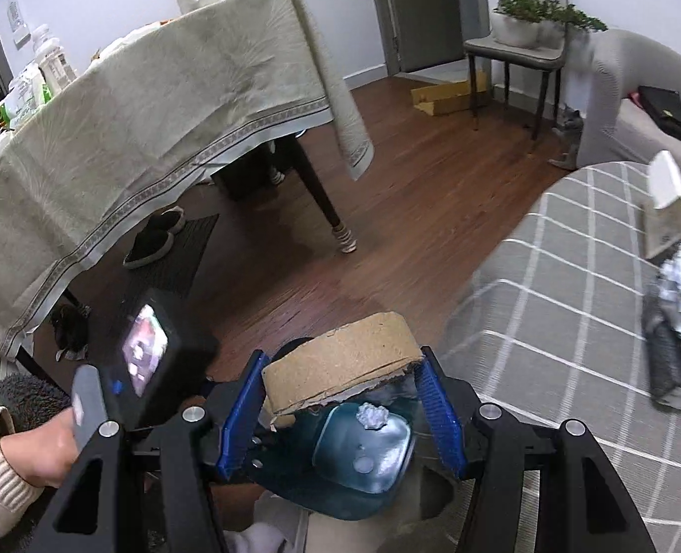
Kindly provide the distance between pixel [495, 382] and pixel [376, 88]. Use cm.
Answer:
210 cm
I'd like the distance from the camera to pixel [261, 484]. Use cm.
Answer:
30 cm
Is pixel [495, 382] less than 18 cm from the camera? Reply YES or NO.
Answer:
YES
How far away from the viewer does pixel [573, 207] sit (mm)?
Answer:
171 mm
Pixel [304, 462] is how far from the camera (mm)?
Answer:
538 mm
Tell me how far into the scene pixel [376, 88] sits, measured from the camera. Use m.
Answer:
1.76 m
